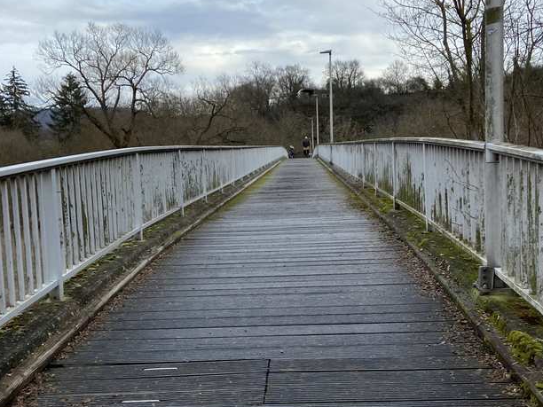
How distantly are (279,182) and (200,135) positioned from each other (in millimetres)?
38495

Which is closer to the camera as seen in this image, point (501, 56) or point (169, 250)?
point (501, 56)

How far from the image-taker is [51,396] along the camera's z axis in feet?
10.7

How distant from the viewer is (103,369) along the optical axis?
12.0 ft

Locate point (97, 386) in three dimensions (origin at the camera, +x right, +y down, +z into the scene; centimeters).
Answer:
(-90, 95, 339)

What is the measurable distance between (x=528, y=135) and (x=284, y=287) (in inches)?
346

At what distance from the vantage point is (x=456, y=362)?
361 centimetres

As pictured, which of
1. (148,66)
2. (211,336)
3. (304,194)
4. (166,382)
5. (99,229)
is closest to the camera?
(166,382)

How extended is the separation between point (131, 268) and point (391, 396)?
3.49 metres

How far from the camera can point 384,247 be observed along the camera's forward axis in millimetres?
7267

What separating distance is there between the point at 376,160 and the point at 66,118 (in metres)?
68.3

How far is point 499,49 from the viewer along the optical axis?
15.4ft

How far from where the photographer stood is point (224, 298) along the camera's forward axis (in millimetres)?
5207

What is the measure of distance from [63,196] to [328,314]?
209 centimetres

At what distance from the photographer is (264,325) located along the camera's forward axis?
174 inches

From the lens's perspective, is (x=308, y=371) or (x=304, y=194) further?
(x=304, y=194)

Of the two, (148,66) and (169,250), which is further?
(148,66)

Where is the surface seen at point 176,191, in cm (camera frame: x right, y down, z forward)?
(-137, -17, 951)

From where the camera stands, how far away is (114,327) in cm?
446

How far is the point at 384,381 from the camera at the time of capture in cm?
338

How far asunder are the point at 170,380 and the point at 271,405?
0.63 metres

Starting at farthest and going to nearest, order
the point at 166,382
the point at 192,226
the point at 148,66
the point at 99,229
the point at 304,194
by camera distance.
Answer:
the point at 148,66 → the point at 304,194 → the point at 192,226 → the point at 99,229 → the point at 166,382

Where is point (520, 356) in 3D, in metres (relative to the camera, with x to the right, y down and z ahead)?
(1.26, 0.78, 3.40)
